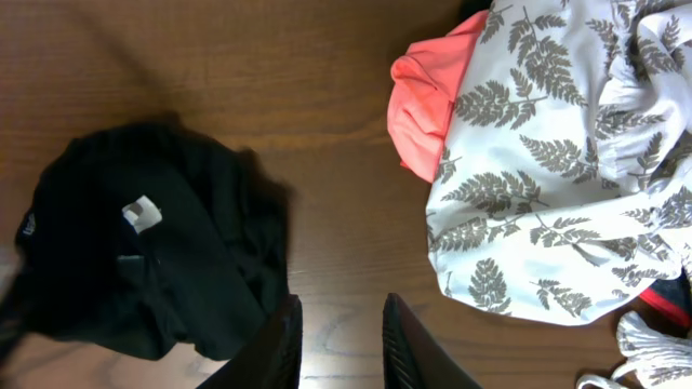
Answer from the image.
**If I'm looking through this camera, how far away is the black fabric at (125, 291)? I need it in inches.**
Seen from the camera, the black fabric at (125, 291) lies at a depth of 12.8 in.

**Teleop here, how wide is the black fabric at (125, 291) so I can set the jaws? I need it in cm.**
Width-wise, the black fabric at (125, 291) comes in at 24.5 cm.

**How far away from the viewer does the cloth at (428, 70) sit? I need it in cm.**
The range from the camera to the cloth at (428, 70) is 35.1 cm.

